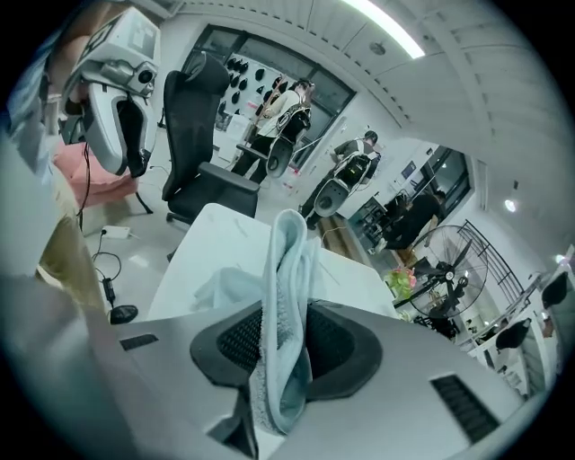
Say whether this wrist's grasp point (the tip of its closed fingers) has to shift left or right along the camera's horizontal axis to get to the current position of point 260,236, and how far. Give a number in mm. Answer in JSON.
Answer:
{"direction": "left", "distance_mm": 52}

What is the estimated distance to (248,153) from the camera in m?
0.867

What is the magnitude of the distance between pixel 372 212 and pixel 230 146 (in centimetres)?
358.8

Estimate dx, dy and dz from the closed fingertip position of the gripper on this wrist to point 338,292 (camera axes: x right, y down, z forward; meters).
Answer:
(0.129, 0.092, 0.199)

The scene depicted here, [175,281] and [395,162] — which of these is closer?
[175,281]

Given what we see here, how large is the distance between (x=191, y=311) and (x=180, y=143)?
0.686 meters

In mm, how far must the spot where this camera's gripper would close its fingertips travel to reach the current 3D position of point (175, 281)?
143

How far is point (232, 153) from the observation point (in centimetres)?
214.1

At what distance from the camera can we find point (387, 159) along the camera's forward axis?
238.7 centimetres

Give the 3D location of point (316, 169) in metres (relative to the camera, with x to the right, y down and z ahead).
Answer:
(0.517, -1.158, 2.304)

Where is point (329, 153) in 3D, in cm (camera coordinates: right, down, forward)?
(71.5, -139.5, 211.5)

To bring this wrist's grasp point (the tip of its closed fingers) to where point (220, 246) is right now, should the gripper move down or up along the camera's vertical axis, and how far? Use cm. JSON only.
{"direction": "up", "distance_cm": 3.0}

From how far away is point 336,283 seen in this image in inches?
12.84

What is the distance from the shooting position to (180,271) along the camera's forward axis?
152 mm

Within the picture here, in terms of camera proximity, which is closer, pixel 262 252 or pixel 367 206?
pixel 262 252

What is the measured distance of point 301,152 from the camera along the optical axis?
8.749 feet

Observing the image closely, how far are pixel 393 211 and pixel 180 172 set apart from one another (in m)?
4.111

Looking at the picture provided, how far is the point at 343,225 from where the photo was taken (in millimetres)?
2658

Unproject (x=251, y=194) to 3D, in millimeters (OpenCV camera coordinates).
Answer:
(-138, -143, 484)

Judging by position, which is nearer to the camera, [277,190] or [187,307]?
[187,307]

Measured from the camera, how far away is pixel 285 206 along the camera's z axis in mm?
2220

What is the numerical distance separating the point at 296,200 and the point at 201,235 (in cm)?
252.5

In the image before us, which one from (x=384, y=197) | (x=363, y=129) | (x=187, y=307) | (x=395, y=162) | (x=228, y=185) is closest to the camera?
(x=187, y=307)

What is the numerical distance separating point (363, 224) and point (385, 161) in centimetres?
170.0

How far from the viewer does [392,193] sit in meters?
2.917

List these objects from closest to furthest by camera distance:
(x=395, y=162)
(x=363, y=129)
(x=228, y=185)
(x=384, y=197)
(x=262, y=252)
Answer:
(x=262, y=252) → (x=228, y=185) → (x=363, y=129) → (x=395, y=162) → (x=384, y=197)
